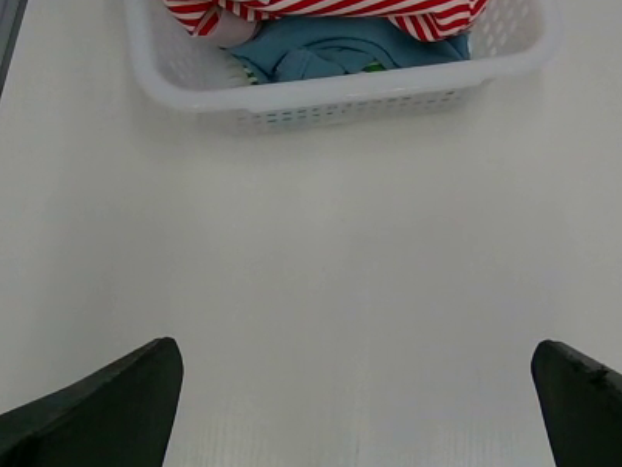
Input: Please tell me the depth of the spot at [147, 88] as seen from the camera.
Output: 360 mm
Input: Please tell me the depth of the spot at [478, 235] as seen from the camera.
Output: 434 mm
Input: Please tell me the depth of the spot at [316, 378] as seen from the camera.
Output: 401 mm
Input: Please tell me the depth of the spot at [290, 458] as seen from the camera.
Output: 383 mm
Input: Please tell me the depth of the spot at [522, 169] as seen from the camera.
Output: 453 mm
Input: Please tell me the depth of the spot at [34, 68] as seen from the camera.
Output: 488 mm
